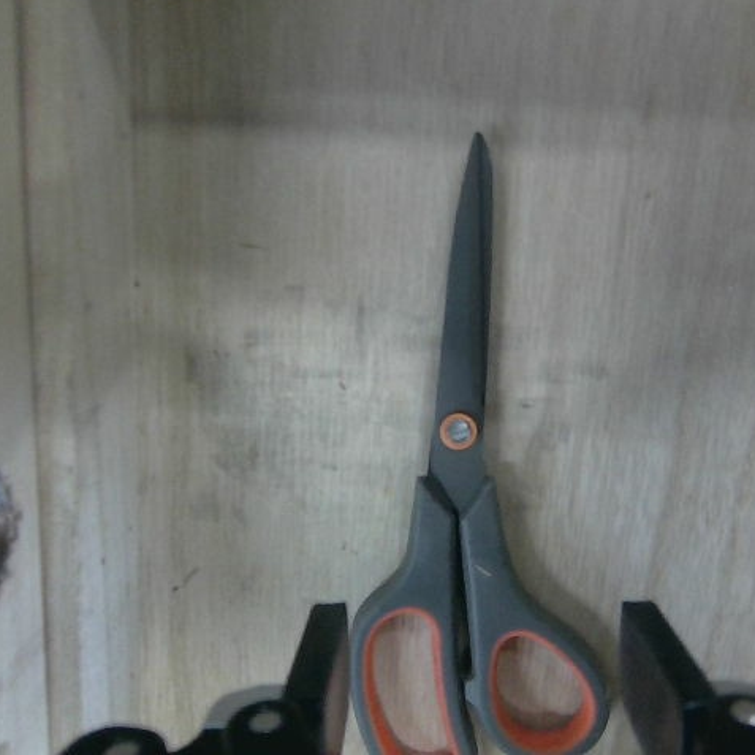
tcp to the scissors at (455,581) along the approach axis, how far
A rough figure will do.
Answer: About 0.06 m along the axis.
